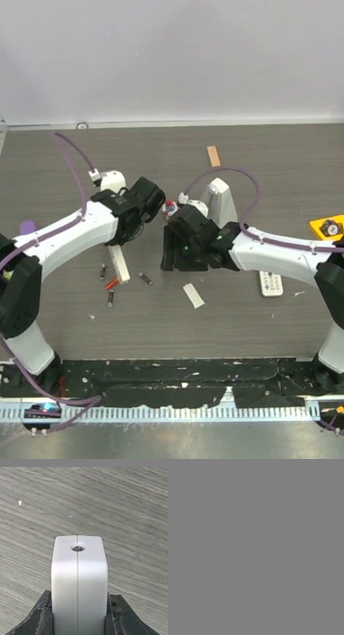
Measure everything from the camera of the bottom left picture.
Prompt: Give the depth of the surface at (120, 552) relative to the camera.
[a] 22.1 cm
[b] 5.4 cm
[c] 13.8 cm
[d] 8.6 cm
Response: a

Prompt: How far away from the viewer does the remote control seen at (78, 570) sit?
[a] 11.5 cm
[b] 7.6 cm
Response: a

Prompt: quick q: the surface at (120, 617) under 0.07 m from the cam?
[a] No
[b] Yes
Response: a

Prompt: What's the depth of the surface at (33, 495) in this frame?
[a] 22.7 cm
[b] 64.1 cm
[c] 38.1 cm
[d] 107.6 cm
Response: a

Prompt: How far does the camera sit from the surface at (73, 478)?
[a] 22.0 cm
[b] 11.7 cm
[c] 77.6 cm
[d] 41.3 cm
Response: a

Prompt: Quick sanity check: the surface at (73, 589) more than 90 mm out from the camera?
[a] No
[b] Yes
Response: b

